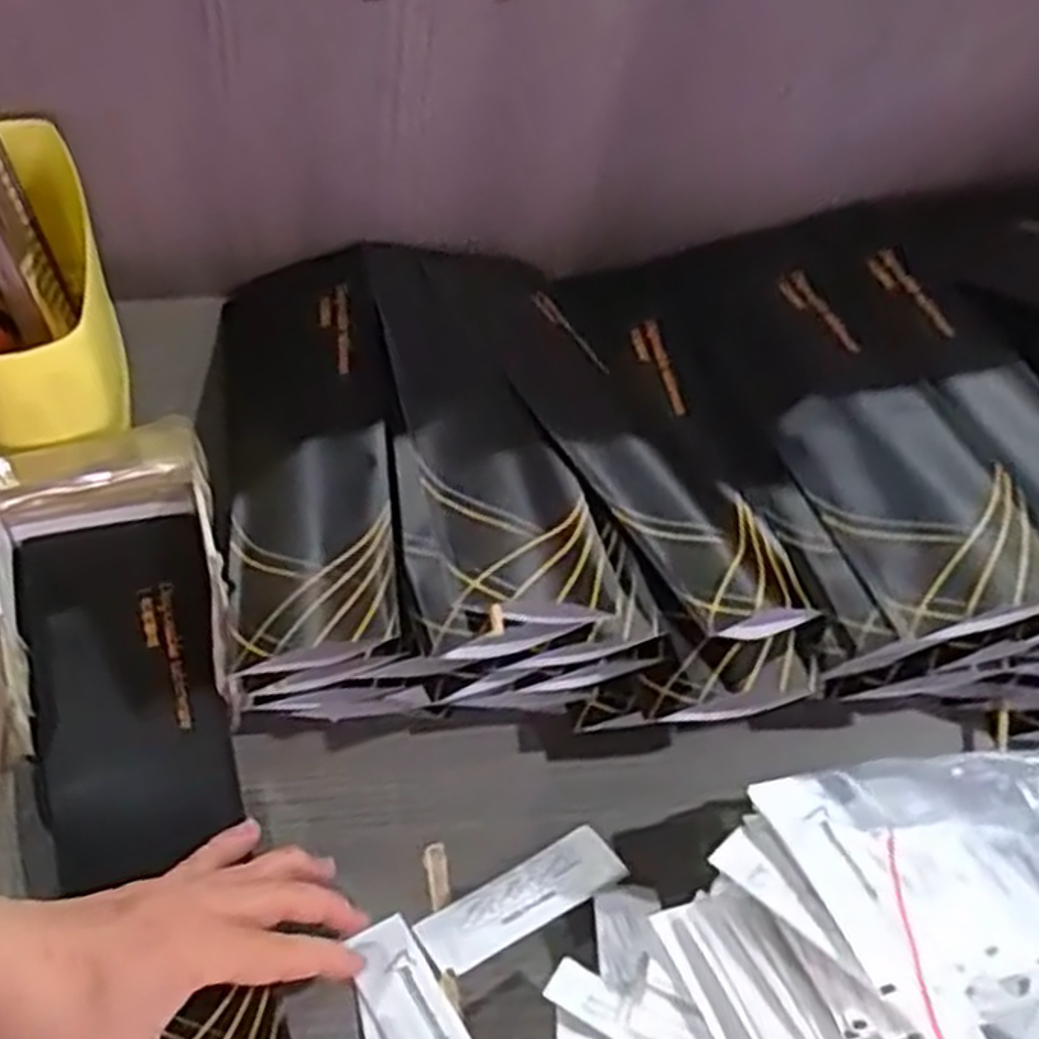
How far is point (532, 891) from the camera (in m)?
0.460
